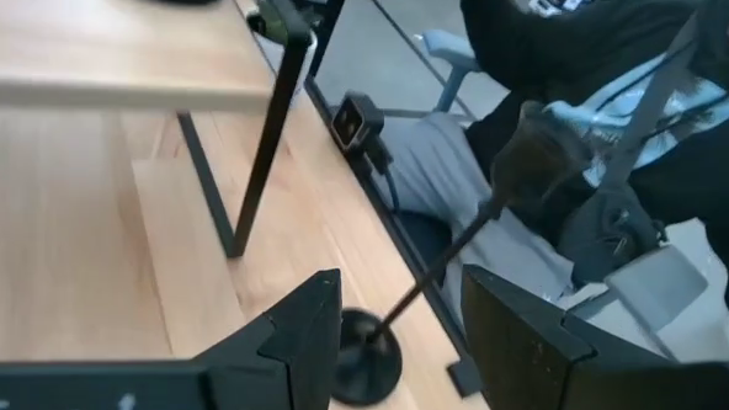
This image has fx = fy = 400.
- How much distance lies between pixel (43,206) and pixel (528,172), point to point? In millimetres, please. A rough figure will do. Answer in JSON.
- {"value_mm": 298}
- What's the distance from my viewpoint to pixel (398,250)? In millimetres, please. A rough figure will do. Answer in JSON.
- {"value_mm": 367}
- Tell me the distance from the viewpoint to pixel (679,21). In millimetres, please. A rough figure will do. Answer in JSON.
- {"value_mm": 639}
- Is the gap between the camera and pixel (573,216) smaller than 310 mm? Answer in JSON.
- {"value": false}
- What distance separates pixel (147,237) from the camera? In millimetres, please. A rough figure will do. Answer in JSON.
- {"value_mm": 278}
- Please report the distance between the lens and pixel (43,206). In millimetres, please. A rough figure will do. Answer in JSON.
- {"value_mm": 264}
